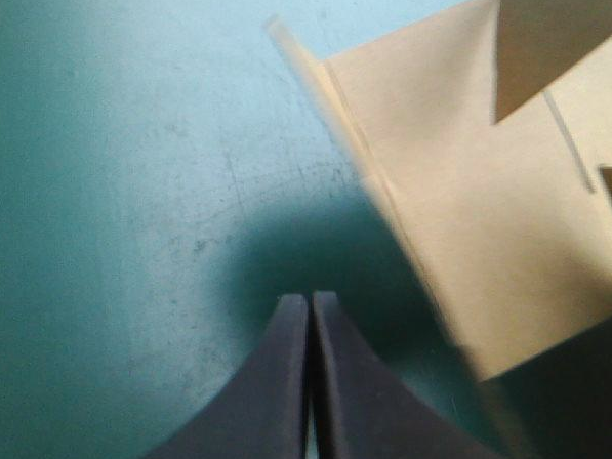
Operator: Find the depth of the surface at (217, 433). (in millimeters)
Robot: about 67 millimeters
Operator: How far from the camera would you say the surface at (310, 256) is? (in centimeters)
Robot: about 33.2 centimeters
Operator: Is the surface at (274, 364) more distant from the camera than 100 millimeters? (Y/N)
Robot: N
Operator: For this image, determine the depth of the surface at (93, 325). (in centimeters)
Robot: about 27.9 centimeters
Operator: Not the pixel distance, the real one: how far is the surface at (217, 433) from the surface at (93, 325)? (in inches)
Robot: about 9.3 inches
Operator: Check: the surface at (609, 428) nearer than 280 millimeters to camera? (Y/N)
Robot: N
